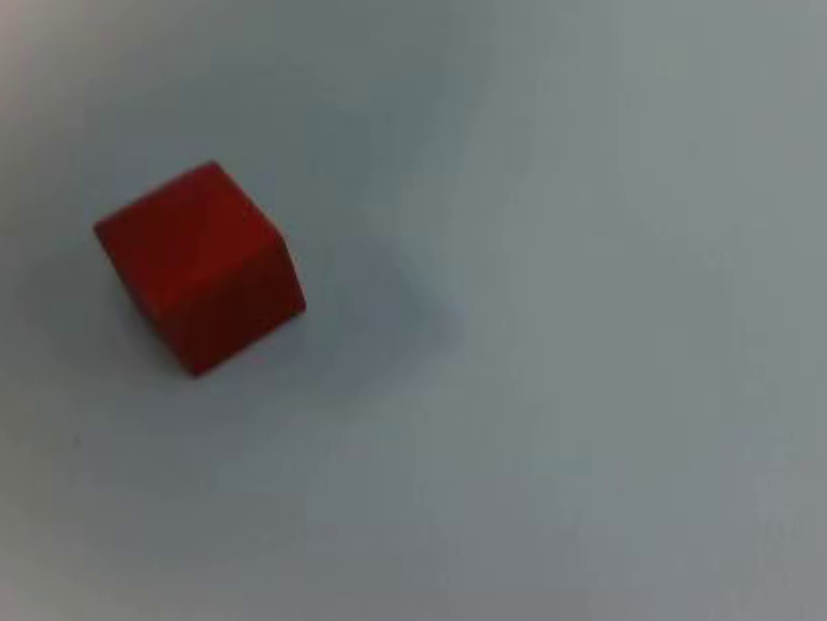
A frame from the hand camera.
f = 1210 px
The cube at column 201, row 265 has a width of 0.055 m.
